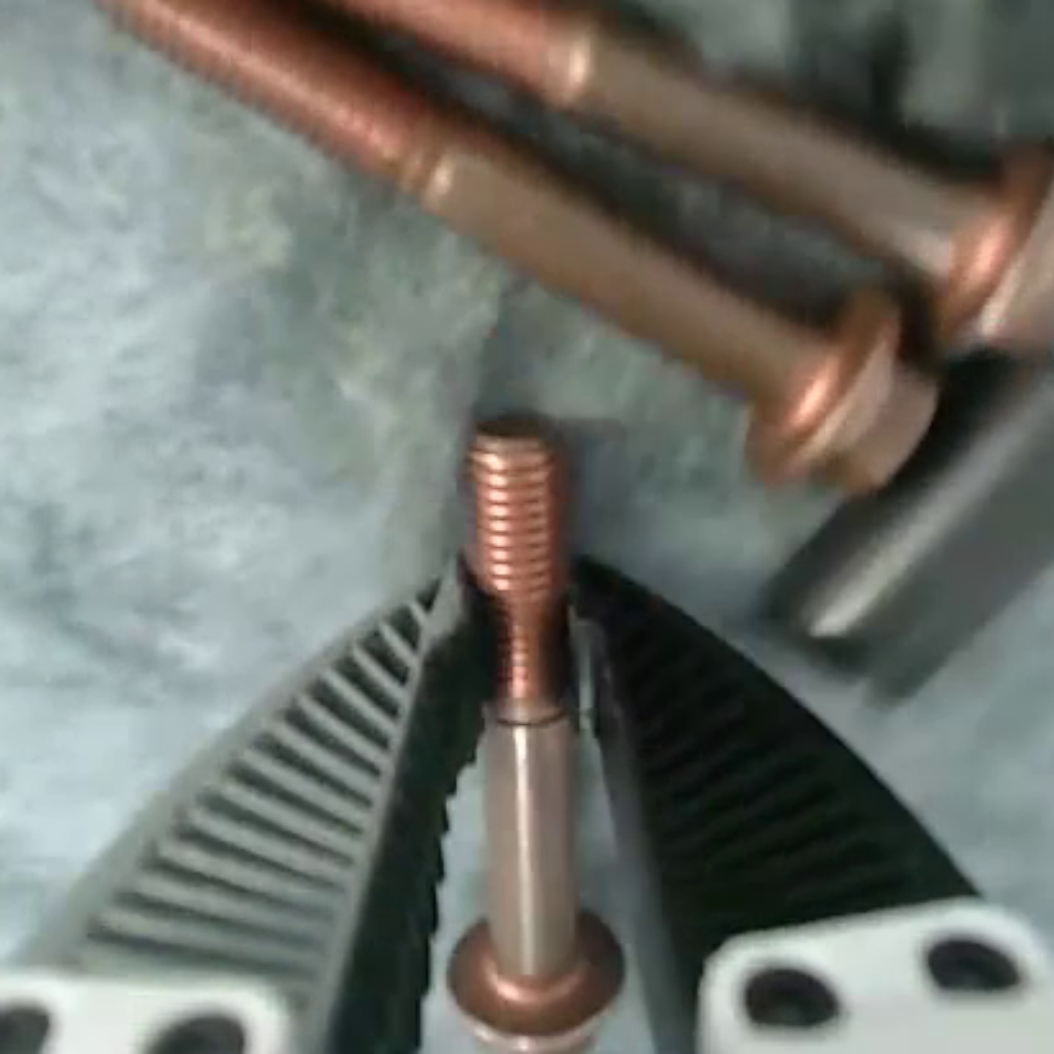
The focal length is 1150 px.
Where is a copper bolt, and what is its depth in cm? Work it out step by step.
Location: (839, 411)
Edge pixels: (137, 34), (920, 436)
Span in the image = √((920 - 137)² + (436 - 34)²) = 880 px
Actual span ≈ 7.7 cm
Distance = focal length · actual span / span in the image = 1150 · 7.7 / 880 = 10.1 cm
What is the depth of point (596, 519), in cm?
12.5
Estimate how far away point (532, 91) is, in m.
0.101
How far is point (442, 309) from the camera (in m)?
0.115
